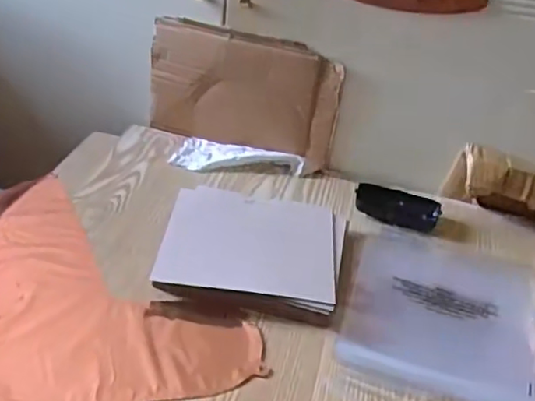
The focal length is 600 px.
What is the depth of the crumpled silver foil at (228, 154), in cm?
84.4
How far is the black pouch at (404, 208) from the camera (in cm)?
78.6
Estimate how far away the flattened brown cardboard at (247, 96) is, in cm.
85.5
